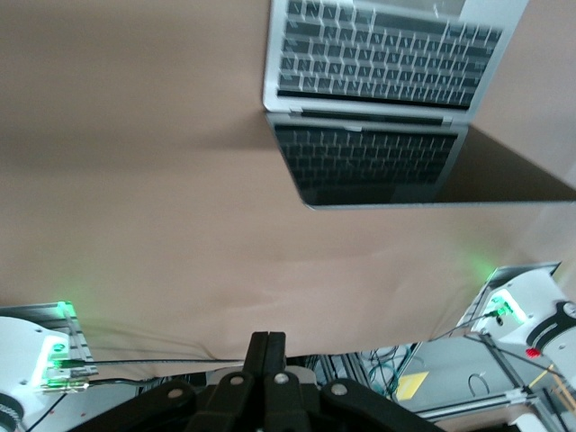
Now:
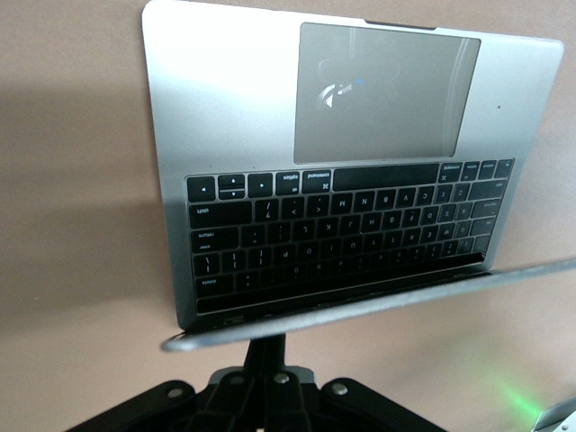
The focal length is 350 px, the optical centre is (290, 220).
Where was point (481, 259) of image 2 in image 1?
[466, 110]
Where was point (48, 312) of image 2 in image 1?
[193, 76]
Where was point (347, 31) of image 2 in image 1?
out of view
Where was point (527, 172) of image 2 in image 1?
[512, 44]
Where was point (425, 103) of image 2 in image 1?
out of view
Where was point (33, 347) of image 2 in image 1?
[181, 99]
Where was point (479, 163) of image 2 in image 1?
[476, 26]
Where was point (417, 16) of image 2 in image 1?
out of view
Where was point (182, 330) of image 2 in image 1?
[262, 112]
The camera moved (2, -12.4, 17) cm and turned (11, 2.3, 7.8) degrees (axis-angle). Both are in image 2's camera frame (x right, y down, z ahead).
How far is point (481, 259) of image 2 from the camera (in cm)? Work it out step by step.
Same point in image 1: (466, 110)
Lens distortion: small
Corrected for the turn = (466, 110) rotated by (-11, -2.3, -7.8) degrees = (430, 161)
Shift in y = 161 - 259 = -98 px
Pixels from centre = 161 - 220 = -59 px
Depth = (focal length × move down - pixels from centre × move ahead) / shift = (350 × (-12.4) - (-59) × 17) / (-98) = (-4340 - (-1003)) / (-98) = -3337 / (-98) = 34.1 cm
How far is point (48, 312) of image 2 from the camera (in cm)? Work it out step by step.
Same point in image 1: (193, 76)
Lens distortion: small
Corrected for the turn = (193, 76) rotated by (-11, -2.3, -7.8) degrees = (170, 163)
Shift in y = 163 - 312 = -149 px
Pixels from centre = 163 - 220 = -57 px
Depth = (focal length × move down - pixels from centre × move ahead) / shift = (350 × (-12.4) - (-57) × 17) / (-149) = (-4340 - (-969)) / (-149) = -3371 / (-149) = 22.6 cm
